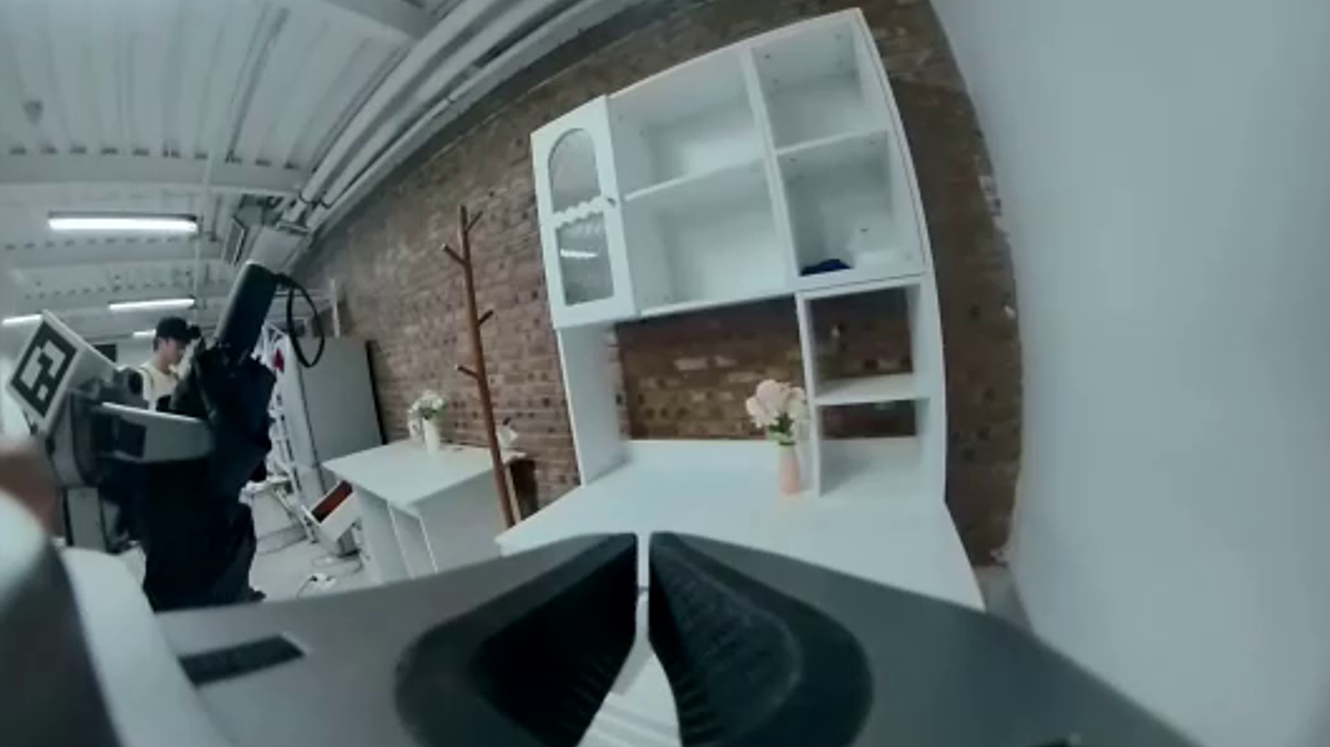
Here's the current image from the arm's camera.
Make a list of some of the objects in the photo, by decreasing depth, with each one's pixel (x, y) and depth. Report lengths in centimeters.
- white desk: [423, 511]; 125.3 cm
- white desk: [712, 489]; 102.3 cm
- pink flower vase: [790, 469]; 90.5 cm
- white hutch cabinet: [775, 164]; 80.3 cm

